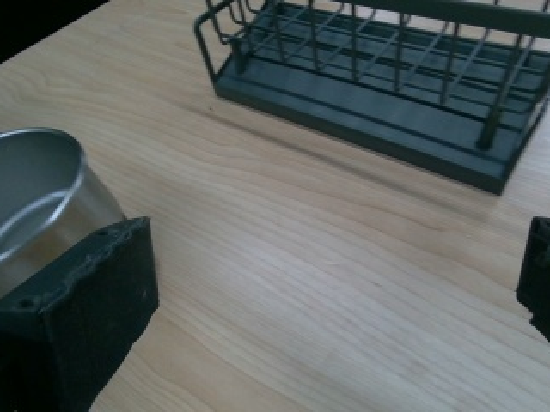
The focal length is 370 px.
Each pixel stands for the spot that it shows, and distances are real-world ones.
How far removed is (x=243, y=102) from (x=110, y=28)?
23.4 centimetres

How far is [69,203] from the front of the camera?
0.482 ft

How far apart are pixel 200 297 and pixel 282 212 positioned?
0.228ft

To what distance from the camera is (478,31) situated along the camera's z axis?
0.304 metres

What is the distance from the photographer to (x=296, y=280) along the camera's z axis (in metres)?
0.202

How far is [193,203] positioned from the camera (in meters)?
0.250

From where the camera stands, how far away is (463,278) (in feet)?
0.606

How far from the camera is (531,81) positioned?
21.2 centimetres

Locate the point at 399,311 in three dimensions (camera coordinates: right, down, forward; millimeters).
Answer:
(62, 53, 181)

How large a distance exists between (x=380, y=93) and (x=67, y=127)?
0.256m

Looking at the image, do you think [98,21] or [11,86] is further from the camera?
[98,21]

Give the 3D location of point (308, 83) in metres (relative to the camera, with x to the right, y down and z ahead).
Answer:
(0.025, -0.091, 0.276)

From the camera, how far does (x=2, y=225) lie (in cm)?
20.1

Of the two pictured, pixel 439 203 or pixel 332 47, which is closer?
pixel 439 203

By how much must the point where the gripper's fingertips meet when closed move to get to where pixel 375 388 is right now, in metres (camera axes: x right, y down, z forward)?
(0.027, 0.075, 0.052)

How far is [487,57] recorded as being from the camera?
243 mm

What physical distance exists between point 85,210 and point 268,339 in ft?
0.333

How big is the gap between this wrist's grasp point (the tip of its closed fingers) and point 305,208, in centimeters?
11.9

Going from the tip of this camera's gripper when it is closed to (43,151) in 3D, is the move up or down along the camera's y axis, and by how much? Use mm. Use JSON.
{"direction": "up", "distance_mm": 33}

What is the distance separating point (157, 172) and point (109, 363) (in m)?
0.215

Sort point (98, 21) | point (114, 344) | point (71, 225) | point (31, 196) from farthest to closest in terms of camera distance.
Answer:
point (98, 21) > point (31, 196) > point (71, 225) > point (114, 344)

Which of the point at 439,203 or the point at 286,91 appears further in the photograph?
the point at 286,91

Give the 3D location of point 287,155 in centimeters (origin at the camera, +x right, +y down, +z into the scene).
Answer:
(1.0, -3.5, 26.1)

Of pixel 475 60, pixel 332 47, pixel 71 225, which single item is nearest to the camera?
pixel 71 225

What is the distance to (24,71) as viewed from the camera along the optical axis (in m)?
0.399

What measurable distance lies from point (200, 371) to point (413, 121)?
190 mm

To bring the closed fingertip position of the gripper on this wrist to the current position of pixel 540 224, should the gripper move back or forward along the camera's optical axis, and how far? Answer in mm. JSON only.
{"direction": "back", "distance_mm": 35}
